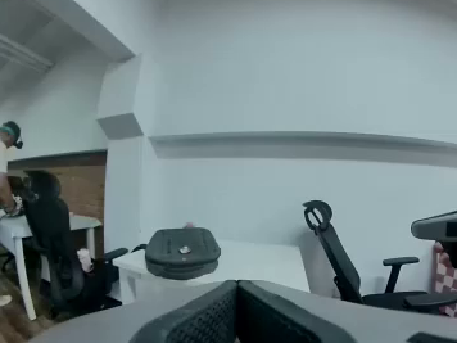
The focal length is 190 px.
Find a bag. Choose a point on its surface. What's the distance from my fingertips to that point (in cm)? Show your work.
Where the fingertips would meet: at (248, 274), depth ≈ 11.0 cm
Bag: at (180, 260), depth ≈ 68.2 cm
Ahead = object depth - fingertip depth = 68.2 - 11.0 = 57.2 cm
Right of the fingertips ≈ -21.2 cm
Down from the fingertips ≈ 22.6 cm
Straight-line distance = sqrt(ahead^2 + right^2 + down^2) = sqrt(57.2^2 + (-21.2)^2 + 22.6^2) = 65.1 cm
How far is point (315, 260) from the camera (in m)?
1.252
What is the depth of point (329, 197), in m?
1.258
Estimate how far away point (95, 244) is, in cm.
160.6
